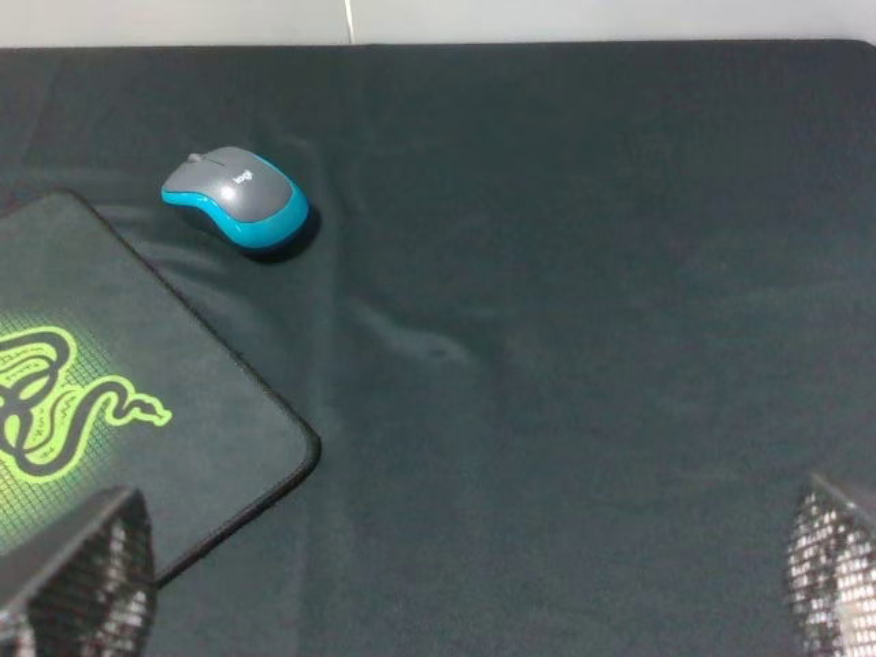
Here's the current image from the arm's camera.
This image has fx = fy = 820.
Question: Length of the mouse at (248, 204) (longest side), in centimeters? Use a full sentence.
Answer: In the real world, the longest dimension of the mouse at (248, 204) is about 8.1 centimeters.

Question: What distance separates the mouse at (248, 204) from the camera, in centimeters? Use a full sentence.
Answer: The mouse at (248, 204) sits 46.4 centimeters from the camera.

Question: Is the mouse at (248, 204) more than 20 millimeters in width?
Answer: Yes.

